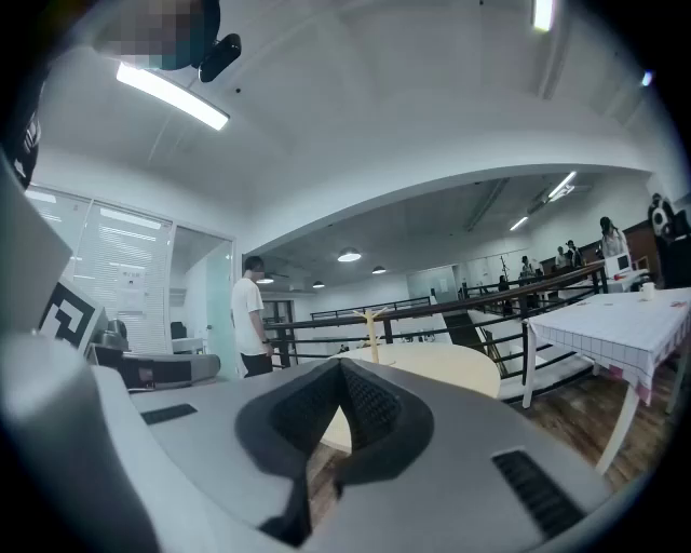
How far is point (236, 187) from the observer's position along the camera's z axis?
233.7 centimetres

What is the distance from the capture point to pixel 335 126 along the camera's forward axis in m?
1.825

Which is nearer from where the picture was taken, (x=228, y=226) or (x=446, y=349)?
(x=446, y=349)

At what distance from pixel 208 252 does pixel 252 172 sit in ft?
5.030

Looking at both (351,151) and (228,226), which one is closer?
(351,151)

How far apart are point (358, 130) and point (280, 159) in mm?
1291

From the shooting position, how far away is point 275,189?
226.5cm

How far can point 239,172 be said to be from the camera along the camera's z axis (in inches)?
86.33

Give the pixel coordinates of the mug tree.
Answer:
(374, 328)

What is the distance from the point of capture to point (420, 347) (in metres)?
1.002

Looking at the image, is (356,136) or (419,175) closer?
(419,175)

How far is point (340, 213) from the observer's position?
1.753m

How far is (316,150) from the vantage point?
77.94 inches

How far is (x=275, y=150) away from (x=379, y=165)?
164.8 cm

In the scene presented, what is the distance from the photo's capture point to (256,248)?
2.269 m

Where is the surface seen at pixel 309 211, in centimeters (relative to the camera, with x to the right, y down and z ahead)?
(-40.7, -83.0, 189.8)

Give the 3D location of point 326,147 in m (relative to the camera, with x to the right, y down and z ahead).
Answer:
(-0.222, -1.838, 1.918)

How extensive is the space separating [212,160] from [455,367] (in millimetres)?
3612
